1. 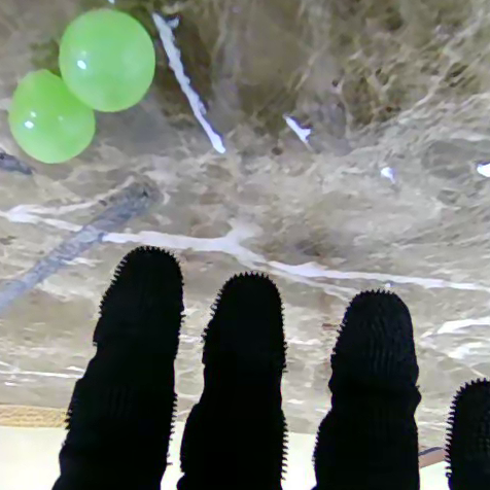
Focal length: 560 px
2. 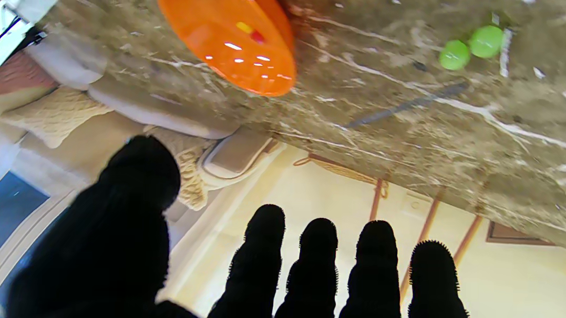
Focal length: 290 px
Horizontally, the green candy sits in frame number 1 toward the left.
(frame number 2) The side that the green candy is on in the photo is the right.
